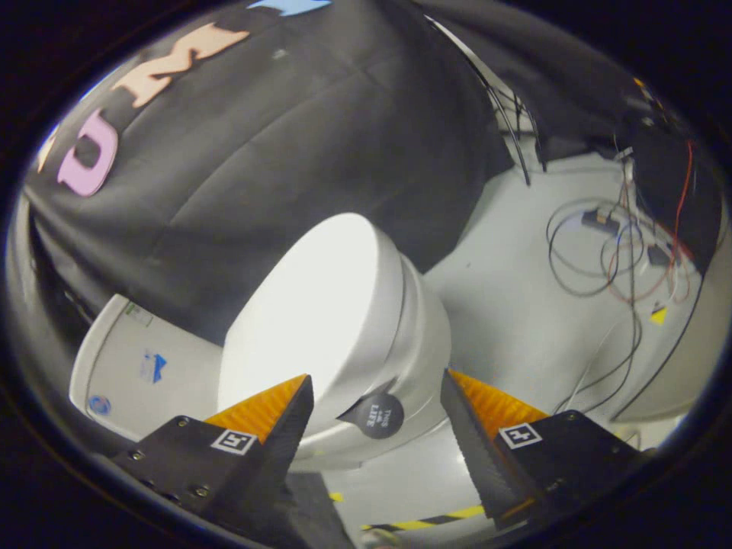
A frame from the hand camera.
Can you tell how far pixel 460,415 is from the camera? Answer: 9.9cm
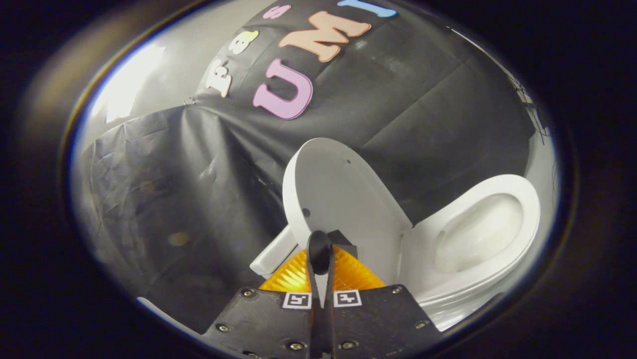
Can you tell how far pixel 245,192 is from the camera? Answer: 68.9cm
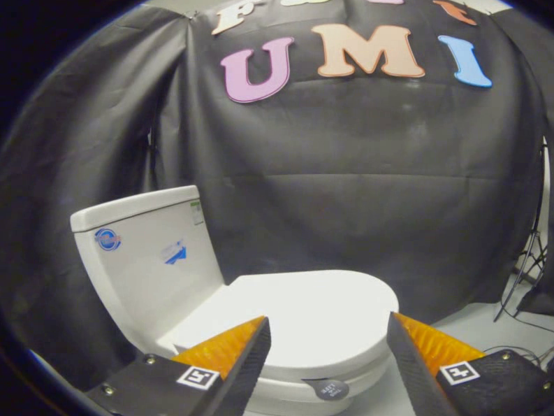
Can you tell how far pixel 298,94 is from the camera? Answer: 69.0cm
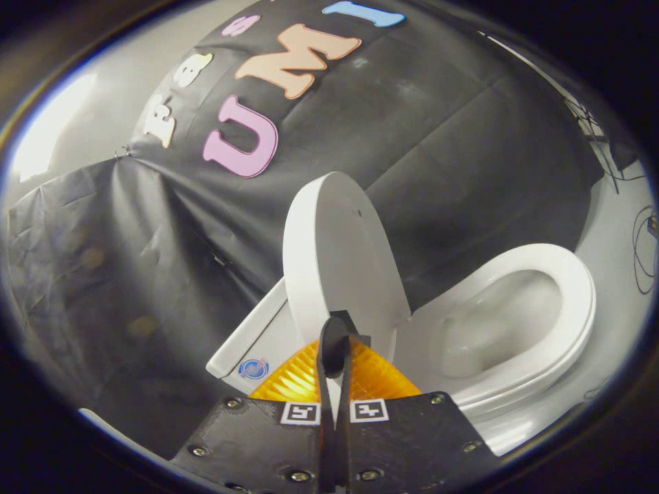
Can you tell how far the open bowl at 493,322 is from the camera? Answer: 35.2cm
